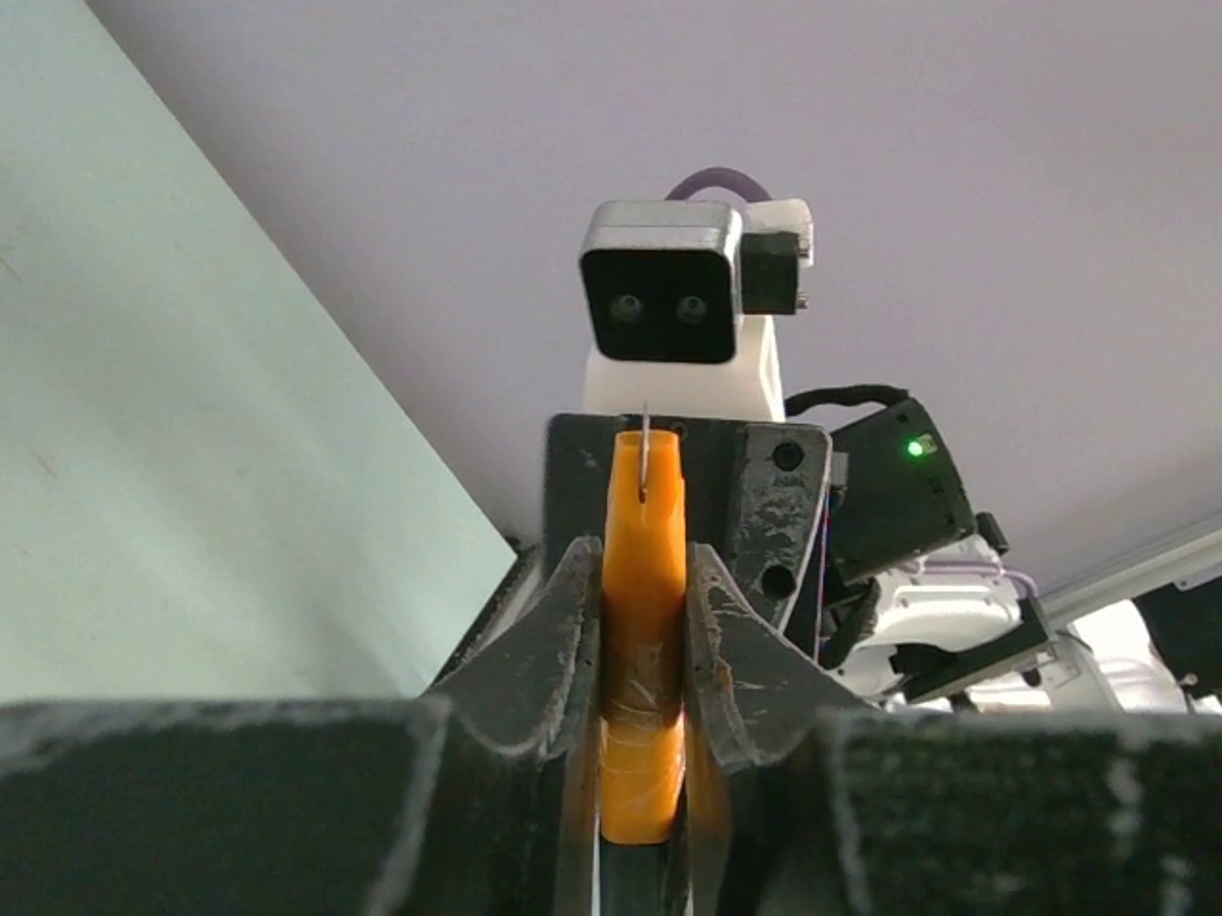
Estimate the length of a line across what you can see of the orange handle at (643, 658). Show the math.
Physical size ≈ 4.8 cm
Endpoints: (642, 844), (645, 495)
Apparent size = √((645 − 642)² + (844 − 495)²) = 349 px
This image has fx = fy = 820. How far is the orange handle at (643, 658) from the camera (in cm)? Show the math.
Depth = focal length × physical size ÷ apparent size = 820 × 4.8 ÷ 349 = 11.3 cm
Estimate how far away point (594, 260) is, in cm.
21.9
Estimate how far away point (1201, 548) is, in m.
0.735
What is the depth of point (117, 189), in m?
0.604
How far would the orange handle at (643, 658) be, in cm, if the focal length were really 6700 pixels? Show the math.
Depth = focal length × physical size ÷ apparent size = 6700 × 4.8 ÷ 349 = 92.1 cm
